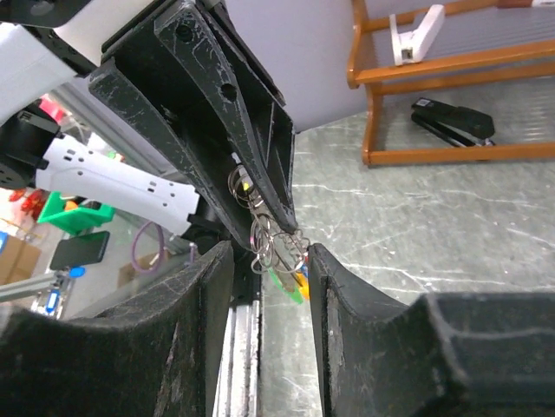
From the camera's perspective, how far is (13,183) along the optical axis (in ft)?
1.315

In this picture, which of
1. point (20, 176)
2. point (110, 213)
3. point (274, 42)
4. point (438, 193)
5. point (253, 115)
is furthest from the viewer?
point (110, 213)

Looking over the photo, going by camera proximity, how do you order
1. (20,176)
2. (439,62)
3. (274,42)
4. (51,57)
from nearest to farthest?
(51,57) → (20,176) → (439,62) → (274,42)

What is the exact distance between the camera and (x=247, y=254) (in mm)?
585

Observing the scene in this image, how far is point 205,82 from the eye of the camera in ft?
0.554

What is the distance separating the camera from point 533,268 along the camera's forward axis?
422 millimetres

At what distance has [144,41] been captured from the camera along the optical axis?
167 mm

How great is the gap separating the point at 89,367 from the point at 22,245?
9.099 feet

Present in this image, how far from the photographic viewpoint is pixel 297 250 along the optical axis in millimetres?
199

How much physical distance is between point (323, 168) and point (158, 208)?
317mm

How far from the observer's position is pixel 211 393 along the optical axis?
0.330ft

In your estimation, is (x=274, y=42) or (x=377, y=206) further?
(x=274, y=42)

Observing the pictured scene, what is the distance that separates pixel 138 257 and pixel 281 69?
0.482 meters

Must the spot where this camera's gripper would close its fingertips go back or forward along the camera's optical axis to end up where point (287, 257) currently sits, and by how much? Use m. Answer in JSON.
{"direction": "forward", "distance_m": 0.050}

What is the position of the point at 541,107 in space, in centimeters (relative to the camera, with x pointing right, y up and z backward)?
(40.8, 15.6, -53.4)

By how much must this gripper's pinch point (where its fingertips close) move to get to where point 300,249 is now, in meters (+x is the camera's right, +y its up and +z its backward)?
(0.013, -0.009, -0.051)

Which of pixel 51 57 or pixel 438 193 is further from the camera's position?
pixel 438 193

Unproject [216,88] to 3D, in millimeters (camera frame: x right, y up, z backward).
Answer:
(-34, 59, -170)

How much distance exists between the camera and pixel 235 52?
178 millimetres

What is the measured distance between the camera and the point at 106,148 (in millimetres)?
870

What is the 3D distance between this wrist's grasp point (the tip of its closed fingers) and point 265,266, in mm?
51

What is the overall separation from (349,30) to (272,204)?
1.689 feet

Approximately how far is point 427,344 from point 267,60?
2.175ft

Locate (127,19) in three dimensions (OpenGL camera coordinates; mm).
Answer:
(-78, 93, -169)

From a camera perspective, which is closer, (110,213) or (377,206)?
(377,206)

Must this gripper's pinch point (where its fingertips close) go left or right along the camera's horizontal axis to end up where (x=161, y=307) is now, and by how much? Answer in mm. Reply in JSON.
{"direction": "left", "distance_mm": 25}

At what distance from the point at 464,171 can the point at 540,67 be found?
0.740ft
